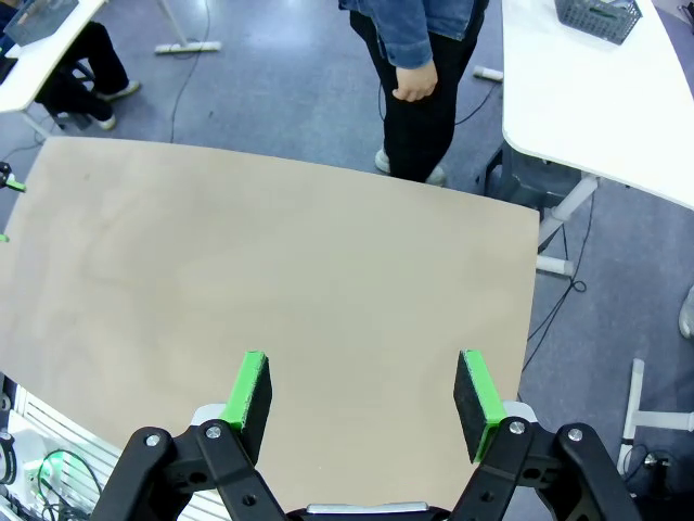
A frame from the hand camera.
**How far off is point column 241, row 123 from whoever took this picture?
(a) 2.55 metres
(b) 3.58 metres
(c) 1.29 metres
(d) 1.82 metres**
(d)

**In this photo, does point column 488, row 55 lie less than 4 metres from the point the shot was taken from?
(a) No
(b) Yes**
(b)

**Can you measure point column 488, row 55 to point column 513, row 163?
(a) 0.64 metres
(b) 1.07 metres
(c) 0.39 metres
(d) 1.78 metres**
(b)

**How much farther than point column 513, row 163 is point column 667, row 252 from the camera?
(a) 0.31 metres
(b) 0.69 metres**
(a)

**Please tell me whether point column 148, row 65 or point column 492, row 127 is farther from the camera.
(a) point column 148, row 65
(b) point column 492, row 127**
(a)

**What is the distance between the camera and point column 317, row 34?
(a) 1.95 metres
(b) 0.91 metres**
(a)

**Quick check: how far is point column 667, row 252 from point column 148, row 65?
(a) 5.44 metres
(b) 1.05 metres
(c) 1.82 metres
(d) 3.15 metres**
(d)

